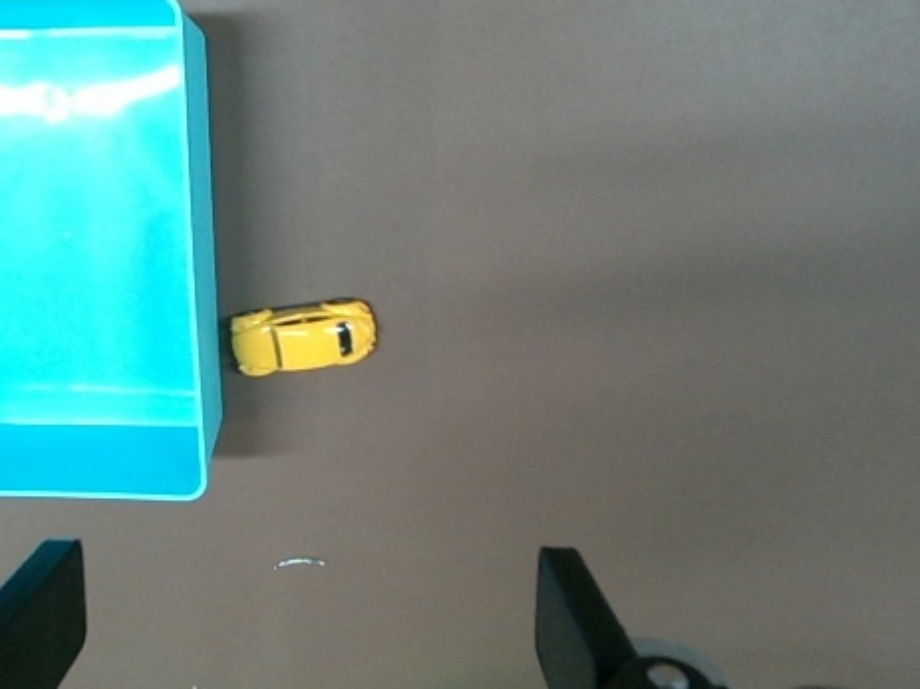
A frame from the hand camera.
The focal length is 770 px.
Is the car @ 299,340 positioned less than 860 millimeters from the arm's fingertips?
yes

